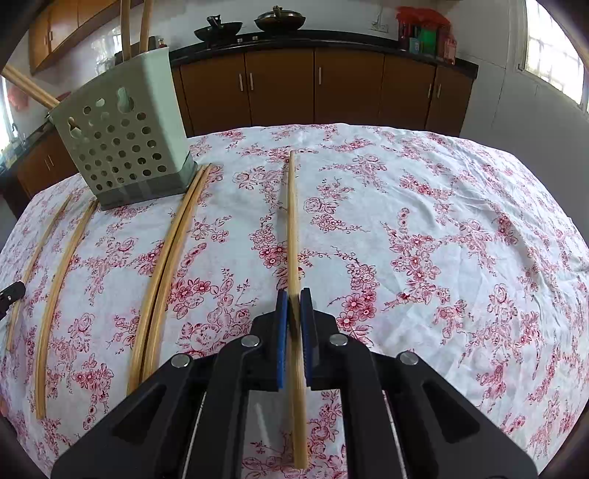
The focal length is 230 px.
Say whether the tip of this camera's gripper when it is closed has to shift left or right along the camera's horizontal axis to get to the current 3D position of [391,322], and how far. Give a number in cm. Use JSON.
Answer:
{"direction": "right", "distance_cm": 5.4}

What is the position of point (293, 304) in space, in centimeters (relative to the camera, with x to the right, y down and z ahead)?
(-0.1, 3.5, 12.1)

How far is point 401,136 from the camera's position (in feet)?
0.93

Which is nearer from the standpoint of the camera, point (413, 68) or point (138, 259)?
point (138, 259)

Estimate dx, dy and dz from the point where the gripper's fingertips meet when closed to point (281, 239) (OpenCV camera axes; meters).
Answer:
(-0.010, -0.036, 0.029)

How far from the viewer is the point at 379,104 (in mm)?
1128

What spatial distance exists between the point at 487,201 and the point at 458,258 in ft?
0.39

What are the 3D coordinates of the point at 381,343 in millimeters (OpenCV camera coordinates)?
(47, 56, 108)

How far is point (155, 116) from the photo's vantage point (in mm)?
137

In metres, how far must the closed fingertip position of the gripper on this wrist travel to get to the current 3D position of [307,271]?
0.02

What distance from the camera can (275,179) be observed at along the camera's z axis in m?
0.21

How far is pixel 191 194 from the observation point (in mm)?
190

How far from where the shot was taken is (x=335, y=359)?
2.71 inches

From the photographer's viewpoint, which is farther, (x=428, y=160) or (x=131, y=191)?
(x=428, y=160)

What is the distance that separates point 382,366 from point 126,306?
158 millimetres

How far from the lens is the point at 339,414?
84 mm

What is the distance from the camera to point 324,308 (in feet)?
0.41

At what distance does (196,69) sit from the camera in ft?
2.91

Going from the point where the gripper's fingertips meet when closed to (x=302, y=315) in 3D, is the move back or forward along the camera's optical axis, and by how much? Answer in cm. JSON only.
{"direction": "back", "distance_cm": 3.6}

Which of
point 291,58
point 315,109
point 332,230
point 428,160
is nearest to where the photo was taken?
point 332,230

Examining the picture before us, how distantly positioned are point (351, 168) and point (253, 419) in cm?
22.3

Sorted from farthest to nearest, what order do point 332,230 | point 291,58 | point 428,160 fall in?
point 291,58 > point 428,160 > point 332,230

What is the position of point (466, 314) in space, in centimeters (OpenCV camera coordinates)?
(11.3, 4.9, 11.1)

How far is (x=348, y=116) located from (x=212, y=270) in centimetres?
135.6

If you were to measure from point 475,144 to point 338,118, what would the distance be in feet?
3.47

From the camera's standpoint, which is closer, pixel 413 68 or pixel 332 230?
pixel 332 230

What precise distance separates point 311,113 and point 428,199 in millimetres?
1209
